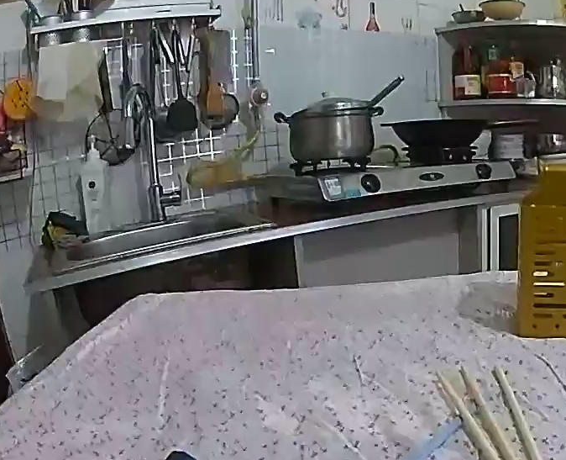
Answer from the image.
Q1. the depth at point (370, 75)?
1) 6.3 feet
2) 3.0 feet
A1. 1

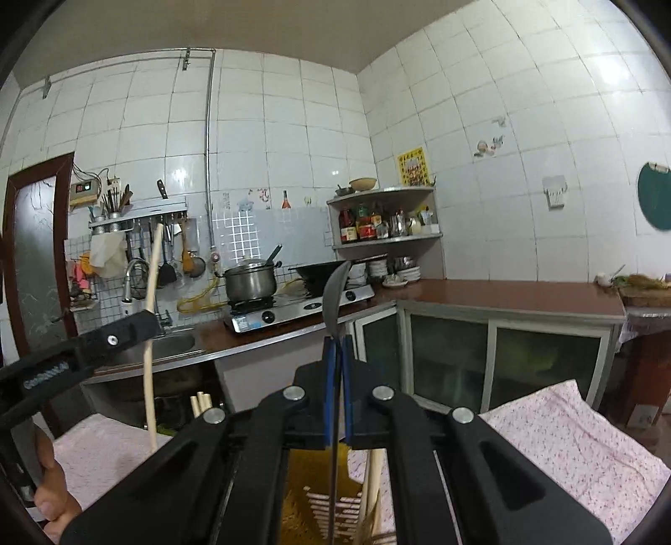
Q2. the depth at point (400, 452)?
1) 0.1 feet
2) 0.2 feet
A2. 2

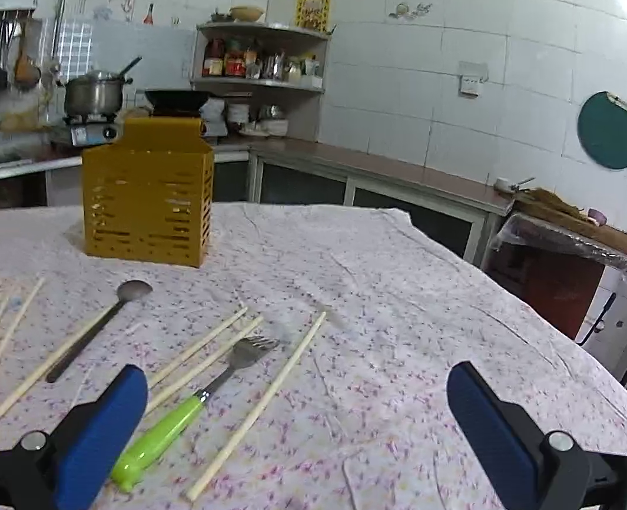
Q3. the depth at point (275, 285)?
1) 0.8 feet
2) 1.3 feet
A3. 2

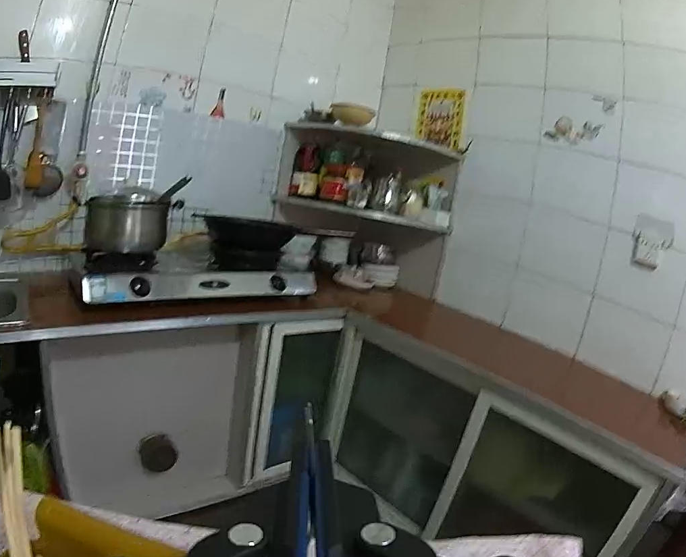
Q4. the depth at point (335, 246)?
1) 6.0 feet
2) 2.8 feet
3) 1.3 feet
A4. 1

